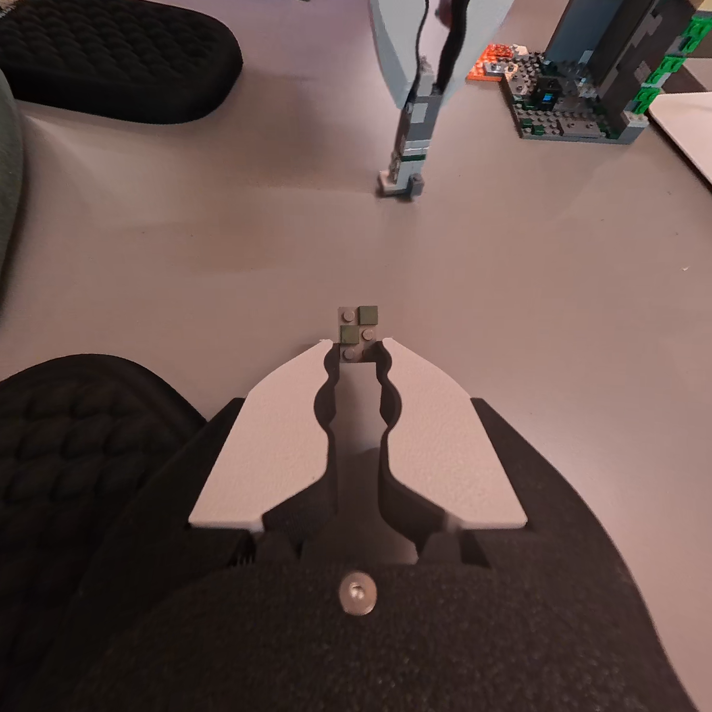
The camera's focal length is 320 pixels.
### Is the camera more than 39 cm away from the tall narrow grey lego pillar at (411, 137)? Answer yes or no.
no

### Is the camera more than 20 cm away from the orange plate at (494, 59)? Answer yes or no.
yes

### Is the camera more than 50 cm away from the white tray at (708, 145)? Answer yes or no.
no

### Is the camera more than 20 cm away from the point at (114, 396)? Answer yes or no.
no

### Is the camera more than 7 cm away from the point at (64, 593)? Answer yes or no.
yes

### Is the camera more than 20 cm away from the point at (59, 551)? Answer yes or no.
no

